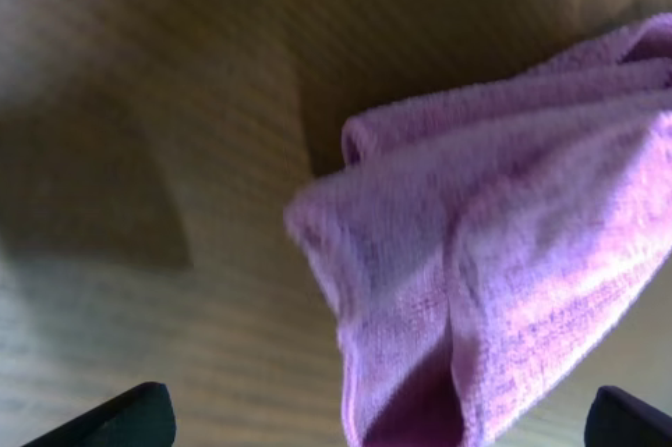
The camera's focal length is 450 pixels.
Verify: TCP axis passes within 1 in of the cloth at column 488, row 233. True or false?
false
